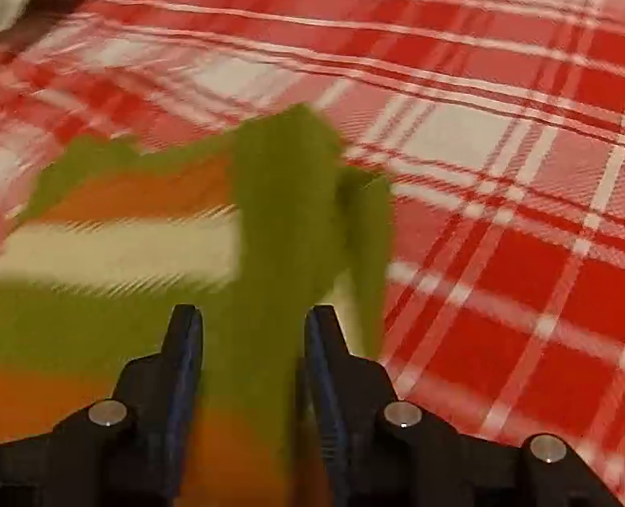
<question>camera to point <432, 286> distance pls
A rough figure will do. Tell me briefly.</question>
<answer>Roughly 8 inches.</answer>
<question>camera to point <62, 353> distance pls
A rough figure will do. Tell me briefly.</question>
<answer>Roughly 7 inches.</answer>
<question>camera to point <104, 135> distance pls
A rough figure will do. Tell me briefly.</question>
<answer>Roughly 13 inches.</answer>
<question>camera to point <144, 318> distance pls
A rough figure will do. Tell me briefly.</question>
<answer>Roughly 7 inches.</answer>
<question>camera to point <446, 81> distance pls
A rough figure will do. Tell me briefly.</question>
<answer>Roughly 10 inches.</answer>
